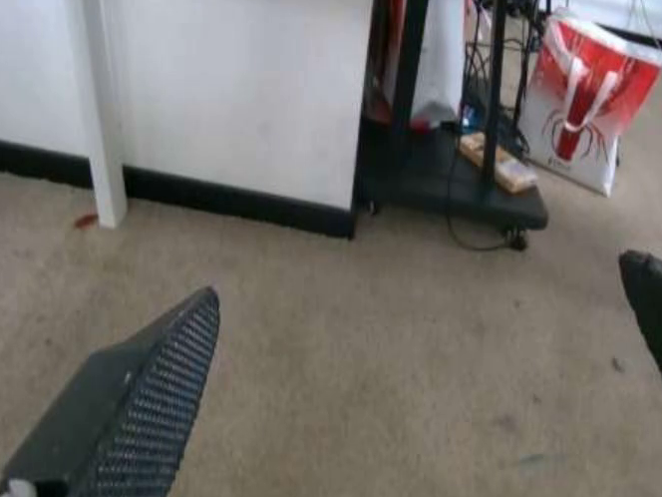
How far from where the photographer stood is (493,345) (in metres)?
0.812

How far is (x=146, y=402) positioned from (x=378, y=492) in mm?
567

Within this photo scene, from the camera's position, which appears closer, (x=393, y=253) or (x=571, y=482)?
(x=571, y=482)

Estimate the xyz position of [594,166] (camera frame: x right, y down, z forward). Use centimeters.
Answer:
(71.3, -16.6, 124.3)

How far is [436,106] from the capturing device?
1078mm

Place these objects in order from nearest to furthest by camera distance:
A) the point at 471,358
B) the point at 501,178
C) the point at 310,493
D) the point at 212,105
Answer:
the point at 310,493
the point at 471,358
the point at 212,105
the point at 501,178

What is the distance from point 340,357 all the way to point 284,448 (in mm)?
154

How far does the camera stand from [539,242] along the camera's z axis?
106.1cm

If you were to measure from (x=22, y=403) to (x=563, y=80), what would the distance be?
124.2 centimetres

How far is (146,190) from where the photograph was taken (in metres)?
0.961

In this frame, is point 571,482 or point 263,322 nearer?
point 571,482

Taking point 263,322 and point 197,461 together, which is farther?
point 263,322

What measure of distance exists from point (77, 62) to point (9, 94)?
0.777 feet

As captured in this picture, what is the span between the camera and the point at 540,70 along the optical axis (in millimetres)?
1253

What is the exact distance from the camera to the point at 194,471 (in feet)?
1.975

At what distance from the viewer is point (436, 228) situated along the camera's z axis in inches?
40.73

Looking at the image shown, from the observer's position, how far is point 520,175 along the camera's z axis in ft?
3.420

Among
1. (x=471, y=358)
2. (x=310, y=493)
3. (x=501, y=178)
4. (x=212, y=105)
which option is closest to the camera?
(x=310, y=493)

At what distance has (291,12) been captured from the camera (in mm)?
801

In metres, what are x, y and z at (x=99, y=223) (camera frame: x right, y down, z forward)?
(-0.414, -0.034, 0.911)

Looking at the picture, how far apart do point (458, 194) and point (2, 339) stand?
2.611ft

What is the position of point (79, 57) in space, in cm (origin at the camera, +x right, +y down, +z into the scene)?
(-38.1, -21.8, 77.2)

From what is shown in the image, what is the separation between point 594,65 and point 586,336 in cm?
60.7
